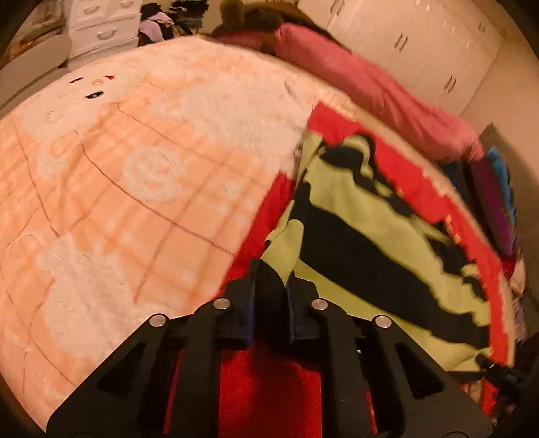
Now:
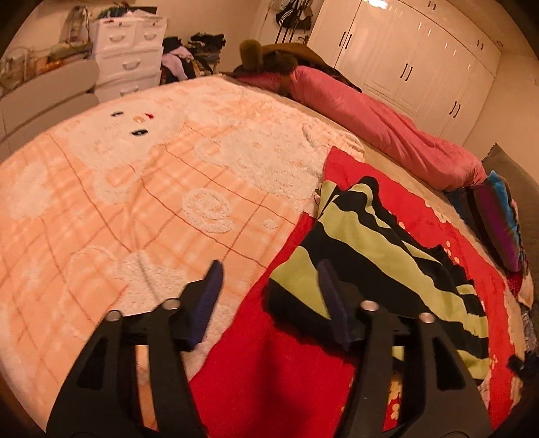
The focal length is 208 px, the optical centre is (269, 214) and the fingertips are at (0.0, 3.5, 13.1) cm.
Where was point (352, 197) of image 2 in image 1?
[344, 154]
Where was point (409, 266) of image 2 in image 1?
[417, 243]
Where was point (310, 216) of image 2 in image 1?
[288, 178]
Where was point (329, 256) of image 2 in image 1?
[312, 232]
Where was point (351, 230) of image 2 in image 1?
[344, 196]
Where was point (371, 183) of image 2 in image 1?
[366, 140]
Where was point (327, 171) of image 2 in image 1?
[311, 124]
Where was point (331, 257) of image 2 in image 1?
[315, 235]
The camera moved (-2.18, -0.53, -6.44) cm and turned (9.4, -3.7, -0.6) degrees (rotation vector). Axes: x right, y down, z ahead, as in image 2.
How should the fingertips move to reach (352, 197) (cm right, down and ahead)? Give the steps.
Same point in image 1: (344, 154)
Lens distortion: too large to triangulate
Depth ~ 24.6 cm
Right of the camera ~ 10.4 cm
Down from the camera ~ -2.2 cm
Offset = (right, down, depth) - fingertips = (10.4, -2.2, 24.6) - (0.0, 3.5, 13.1) = (10.4, -5.7, 11.5) cm
If I closed now, would that point be between the fingertips? no
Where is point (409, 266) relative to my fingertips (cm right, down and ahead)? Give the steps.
Same point in image 1: (417, 243)
Lens distortion: large, but it mostly cancels out here
With the camera's turn undone = (417, 243) rotated by (-9.4, 3.7, 0.6) degrees = (444, 283)
Parallax in x = 444 - 409 = 35 px
Pixels from centre = 444 - 269 = 175 px
Depth = (focal length * move right - pixels from centre * move ahead) / parallax = (208 * (-2.18) - 175 * (-6.44)) / 35 = (-453.44 - (-1127)) / 35 = 673.56 / 35 = 19.2 cm
Right of the camera ~ 15.9 cm
Down from the camera ~ 5.8 cm
Offset = (right, down, depth) - fingertips = (15.9, 5.8, 19.2) - (0.0, 3.5, 13.1) = (15.9, 2.3, 6.1) cm
If I closed now, would that point be between the fingertips? no
